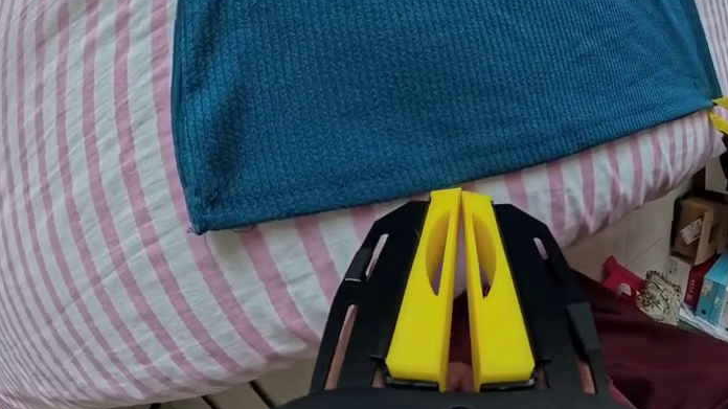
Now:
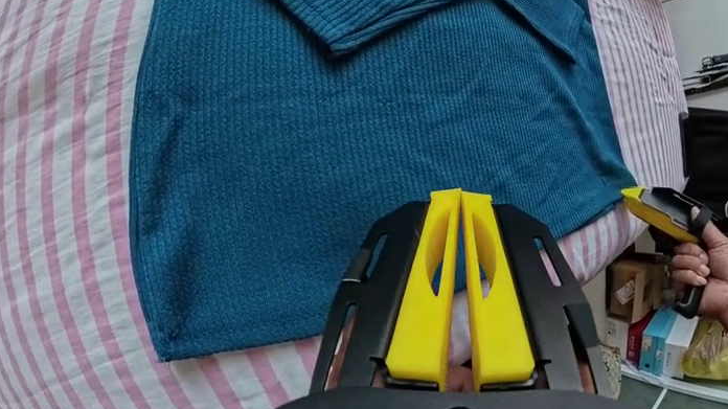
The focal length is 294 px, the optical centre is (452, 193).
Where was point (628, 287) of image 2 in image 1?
[694, 226]
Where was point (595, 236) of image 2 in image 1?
[682, 136]
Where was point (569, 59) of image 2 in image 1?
out of view
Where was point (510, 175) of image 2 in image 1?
[597, 46]
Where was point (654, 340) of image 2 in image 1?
[714, 286]
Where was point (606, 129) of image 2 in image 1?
[693, 25]
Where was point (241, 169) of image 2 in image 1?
[296, 20]
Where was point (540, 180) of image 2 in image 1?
[628, 60]
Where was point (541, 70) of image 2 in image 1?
out of view
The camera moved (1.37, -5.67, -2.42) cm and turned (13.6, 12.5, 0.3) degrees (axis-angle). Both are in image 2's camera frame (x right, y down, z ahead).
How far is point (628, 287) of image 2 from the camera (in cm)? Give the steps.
Match in image 1: (694, 226)
Lens distortion: too large to triangulate
Depth ≈ 169.2 cm
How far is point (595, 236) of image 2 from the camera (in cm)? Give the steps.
Match in image 1: (682, 136)
Lens distortion: too large to triangulate
Depth ≈ 39.4 cm
